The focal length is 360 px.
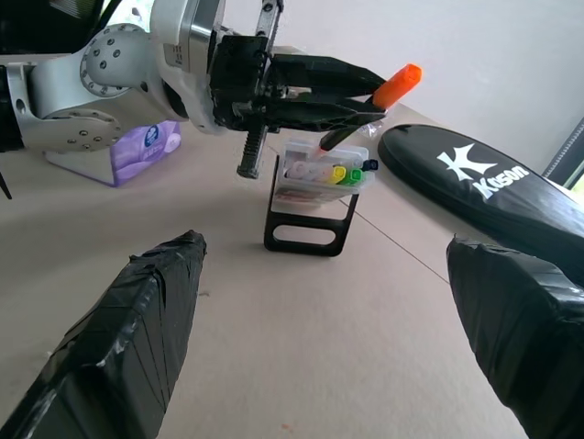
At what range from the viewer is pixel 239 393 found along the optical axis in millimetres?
238

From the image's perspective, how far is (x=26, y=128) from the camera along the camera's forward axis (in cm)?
23.4

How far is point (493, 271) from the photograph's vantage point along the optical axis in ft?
0.26

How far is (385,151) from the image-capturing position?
543mm

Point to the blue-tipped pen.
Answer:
(369, 165)

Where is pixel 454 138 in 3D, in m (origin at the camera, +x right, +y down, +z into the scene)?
(0.265, -0.132, 0.589)

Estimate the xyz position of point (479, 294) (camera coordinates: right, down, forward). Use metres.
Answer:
(0.043, 0.017, 0.084)

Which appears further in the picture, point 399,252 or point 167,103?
point 399,252

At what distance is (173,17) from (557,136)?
99.0cm

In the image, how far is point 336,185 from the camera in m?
0.25

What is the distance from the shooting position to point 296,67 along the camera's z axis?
9.02 inches

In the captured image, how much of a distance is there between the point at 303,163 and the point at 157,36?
116mm

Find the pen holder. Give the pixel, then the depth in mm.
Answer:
[320,174], 251 mm

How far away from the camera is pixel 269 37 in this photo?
219 mm

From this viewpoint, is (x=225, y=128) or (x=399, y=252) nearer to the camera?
(x=225, y=128)

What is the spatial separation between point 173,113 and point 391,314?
24.2cm

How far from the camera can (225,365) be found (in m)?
0.25

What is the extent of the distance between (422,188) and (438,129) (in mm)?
184

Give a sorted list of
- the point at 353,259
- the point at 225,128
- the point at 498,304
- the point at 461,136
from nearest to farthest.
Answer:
1. the point at 498,304
2. the point at 225,128
3. the point at 353,259
4. the point at 461,136
